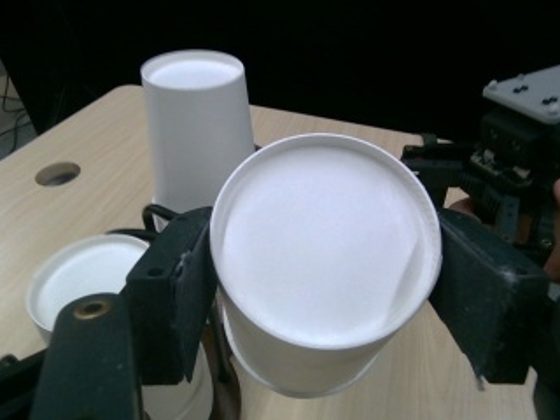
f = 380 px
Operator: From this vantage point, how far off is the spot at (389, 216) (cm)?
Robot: I'd estimate 8.9 cm.
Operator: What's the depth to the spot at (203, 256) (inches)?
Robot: Approximately 3.4 in.
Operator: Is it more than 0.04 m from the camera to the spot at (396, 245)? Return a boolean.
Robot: true
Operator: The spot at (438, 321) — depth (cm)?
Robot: Roughly 31.8 cm from the viewpoint.
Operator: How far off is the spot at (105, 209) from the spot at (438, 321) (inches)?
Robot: Roughly 13.7 in.
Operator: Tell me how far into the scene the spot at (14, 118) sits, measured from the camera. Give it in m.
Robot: Depth: 1.840 m.
